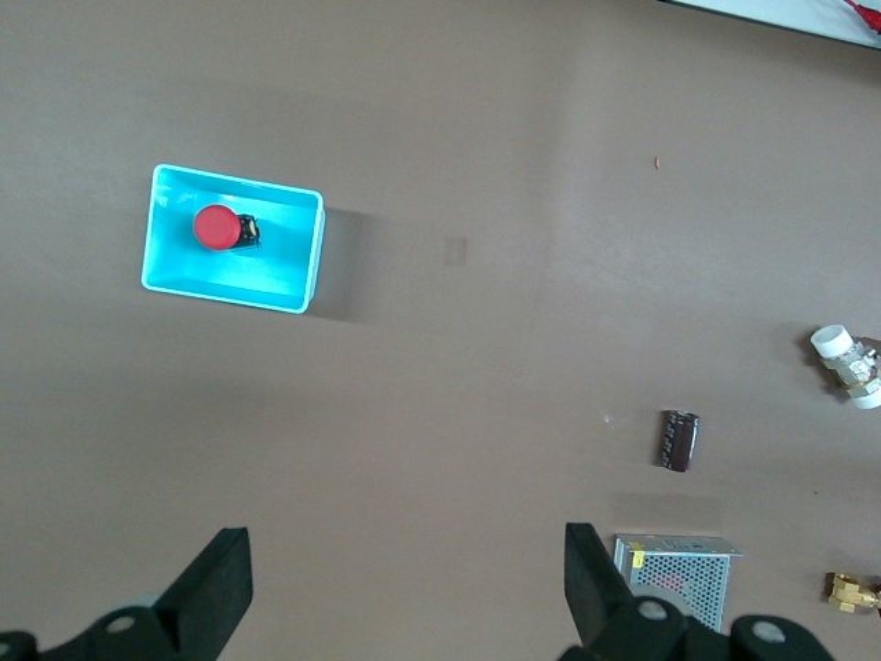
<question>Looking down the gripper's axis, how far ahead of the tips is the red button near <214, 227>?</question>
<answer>31 cm or so.</answer>
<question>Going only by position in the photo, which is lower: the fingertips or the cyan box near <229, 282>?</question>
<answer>In the photo, the fingertips appear lower than the cyan box near <229, 282>.</answer>
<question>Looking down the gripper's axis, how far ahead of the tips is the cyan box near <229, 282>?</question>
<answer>39 cm or so.</answer>
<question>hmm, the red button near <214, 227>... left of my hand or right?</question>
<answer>Left for the red button near <214, 227>.</answer>
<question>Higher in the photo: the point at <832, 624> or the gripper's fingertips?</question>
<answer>The gripper's fingertips are higher in the photo.</answer>
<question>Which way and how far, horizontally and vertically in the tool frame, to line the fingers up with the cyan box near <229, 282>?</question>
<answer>Shift 21 cm left and 8 cm up.</answer>
